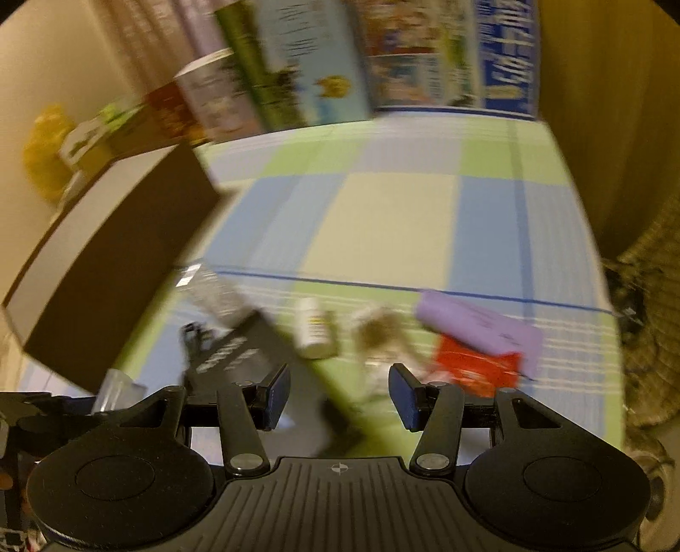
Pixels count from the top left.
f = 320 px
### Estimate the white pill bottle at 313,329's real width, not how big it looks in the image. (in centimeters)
3 cm

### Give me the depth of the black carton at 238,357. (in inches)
9 in

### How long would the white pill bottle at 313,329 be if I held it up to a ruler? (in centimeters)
5 cm

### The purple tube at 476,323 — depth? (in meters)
0.22 m

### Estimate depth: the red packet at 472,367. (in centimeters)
20 cm

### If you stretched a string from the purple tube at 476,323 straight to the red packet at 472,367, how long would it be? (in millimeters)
39 mm

